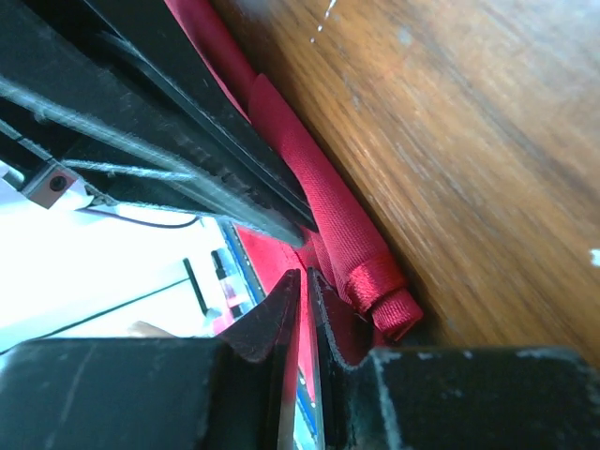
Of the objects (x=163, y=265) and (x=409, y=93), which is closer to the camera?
(x=409, y=93)

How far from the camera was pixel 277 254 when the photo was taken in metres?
0.178

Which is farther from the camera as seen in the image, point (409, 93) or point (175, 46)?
point (175, 46)

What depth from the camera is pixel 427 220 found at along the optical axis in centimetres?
7.0

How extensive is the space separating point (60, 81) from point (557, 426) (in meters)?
0.100

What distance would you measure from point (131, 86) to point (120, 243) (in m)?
2.501

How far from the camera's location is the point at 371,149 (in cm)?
7.9

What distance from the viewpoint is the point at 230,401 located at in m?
0.033

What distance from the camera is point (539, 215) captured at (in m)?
0.047

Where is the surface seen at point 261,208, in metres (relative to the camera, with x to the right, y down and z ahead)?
(-0.013, -0.006, 0.101)

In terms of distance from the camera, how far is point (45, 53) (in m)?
0.077

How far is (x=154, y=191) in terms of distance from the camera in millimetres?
127

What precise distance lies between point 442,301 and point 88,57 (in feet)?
0.318

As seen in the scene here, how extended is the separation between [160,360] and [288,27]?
0.090 meters

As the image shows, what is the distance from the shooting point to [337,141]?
0.093m

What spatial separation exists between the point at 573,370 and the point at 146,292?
9.497 ft

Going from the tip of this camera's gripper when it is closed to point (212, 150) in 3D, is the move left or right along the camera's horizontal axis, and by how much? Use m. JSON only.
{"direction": "left", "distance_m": 0.023}

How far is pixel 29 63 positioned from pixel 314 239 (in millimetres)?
83

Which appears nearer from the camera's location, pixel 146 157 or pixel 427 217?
pixel 427 217

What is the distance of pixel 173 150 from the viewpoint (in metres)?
0.089

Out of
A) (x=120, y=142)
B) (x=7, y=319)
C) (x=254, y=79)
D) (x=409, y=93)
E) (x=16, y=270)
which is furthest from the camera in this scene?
(x=7, y=319)

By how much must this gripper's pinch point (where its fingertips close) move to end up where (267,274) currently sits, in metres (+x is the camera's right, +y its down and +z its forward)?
(-0.020, 0.006, 0.050)

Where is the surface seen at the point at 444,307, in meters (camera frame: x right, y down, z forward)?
(0.028, 0.016, 0.076)

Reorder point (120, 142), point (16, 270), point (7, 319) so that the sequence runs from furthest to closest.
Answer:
point (7, 319) → point (16, 270) → point (120, 142)

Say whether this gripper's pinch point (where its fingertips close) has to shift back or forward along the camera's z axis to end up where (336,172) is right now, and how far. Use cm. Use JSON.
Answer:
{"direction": "back", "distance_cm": 5.0}

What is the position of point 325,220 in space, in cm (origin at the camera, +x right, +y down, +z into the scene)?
(0.5, -0.3, 9.5)

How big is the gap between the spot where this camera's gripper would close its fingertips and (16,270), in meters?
2.584
